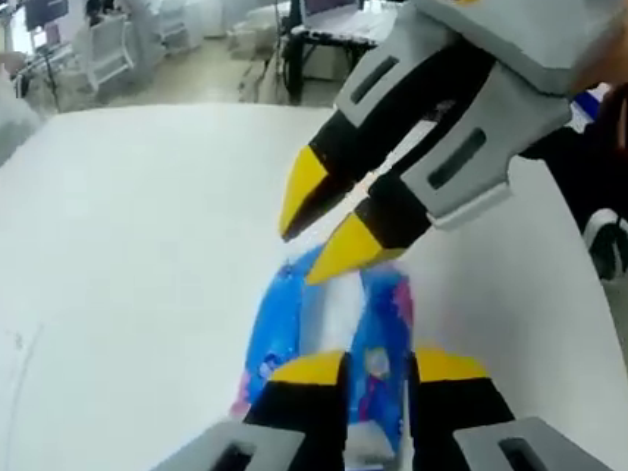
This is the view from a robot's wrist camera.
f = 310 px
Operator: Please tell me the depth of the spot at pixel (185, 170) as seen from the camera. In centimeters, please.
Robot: In this image, the depth of the spot at pixel (185, 170) is roughly 37.1 cm.
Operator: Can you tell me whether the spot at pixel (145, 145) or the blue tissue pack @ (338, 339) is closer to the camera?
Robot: Comparing how far the spot at pixel (145, 145) and the blue tissue pack @ (338, 339) are from the camera, the nearer is the blue tissue pack @ (338, 339).
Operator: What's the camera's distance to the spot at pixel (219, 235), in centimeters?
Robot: In camera coordinates, the spot at pixel (219, 235) has a depth of 29.5 cm.
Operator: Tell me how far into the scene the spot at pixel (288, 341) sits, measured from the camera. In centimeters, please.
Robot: The distance between the lens and the spot at pixel (288, 341) is 16.2 cm.
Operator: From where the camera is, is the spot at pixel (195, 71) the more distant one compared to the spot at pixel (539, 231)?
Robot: yes
